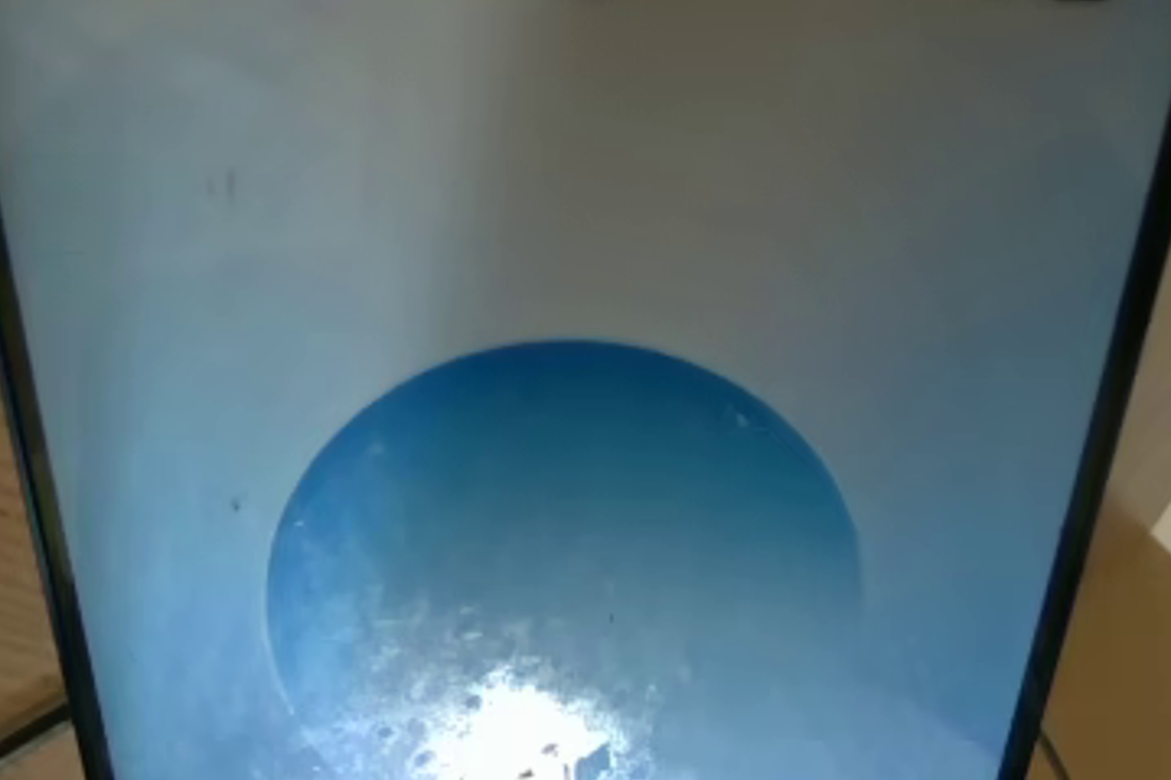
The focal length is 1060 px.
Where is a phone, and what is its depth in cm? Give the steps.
Location: (572, 246)
Edges: (27, 492), (1097, 492)
Span in the image = 1097 − 27 = 1070 px
Real span ≈ 7.7 cm
Distance = focal length × real span ÷ span in the image = 1060 × 7.7 ÷ 1070 = 7.6 cm
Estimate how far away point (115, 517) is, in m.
0.076
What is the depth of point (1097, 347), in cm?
7.2
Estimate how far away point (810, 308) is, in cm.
7.1
